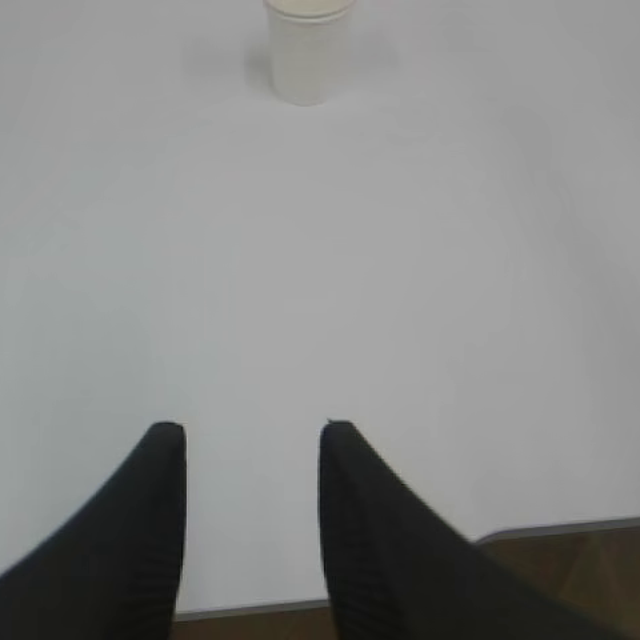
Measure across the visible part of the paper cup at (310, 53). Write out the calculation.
Real span ≈ 6.0 cm
Opposite edges: (268, 53), (343, 53)
Span in the image = 343 − 268 = 75 px
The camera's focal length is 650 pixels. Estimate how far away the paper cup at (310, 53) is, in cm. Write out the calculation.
Depth = focal length × real span / span in the image = 650 × 6.0 / 75 = 52.0 cm
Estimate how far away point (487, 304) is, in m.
0.432
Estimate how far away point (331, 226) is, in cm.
47.6
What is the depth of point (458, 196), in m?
0.492
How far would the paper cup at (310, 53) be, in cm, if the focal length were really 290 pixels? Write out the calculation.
Depth = focal length × real span / span in the image = 290 × 6.0 / 75 = 23.2 cm
